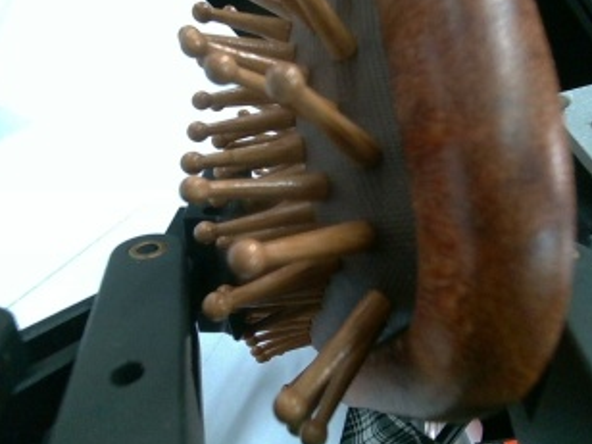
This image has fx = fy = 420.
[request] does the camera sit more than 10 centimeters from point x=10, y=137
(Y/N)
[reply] Y
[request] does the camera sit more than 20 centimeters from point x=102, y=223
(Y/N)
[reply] Y
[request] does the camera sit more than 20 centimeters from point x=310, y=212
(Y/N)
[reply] N
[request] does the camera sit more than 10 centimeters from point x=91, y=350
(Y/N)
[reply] N
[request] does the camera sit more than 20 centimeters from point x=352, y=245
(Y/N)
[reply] N
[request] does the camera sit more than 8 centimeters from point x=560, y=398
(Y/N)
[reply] N
